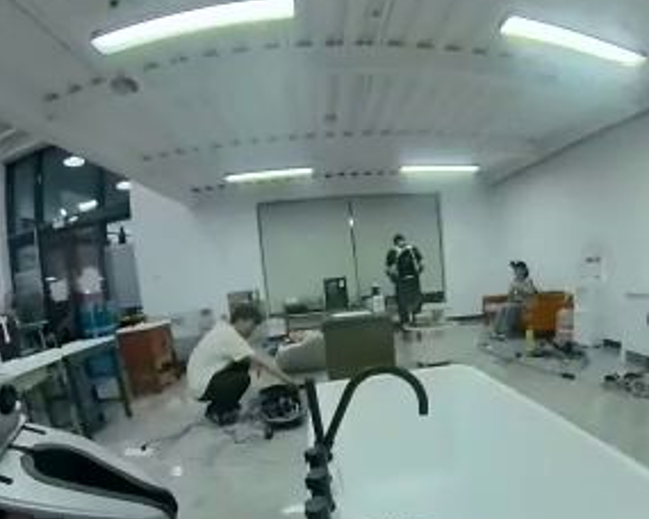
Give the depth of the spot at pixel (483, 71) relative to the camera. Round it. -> 9 ft.
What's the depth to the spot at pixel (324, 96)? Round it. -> 12 ft.
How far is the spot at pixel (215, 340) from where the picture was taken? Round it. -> 9 ft.
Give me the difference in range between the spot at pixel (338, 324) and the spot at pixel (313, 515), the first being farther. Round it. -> 6 ft.
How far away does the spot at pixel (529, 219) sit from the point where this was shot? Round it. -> 16 ft.
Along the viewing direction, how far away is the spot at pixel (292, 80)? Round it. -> 11 ft.
